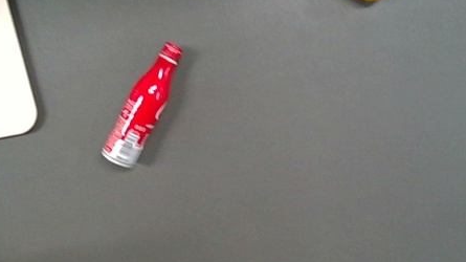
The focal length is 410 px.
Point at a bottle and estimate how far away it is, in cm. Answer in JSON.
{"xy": [149, 96], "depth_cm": 57.6}
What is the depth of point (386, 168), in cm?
63.6
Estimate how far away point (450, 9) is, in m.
0.591
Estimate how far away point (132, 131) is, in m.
0.577
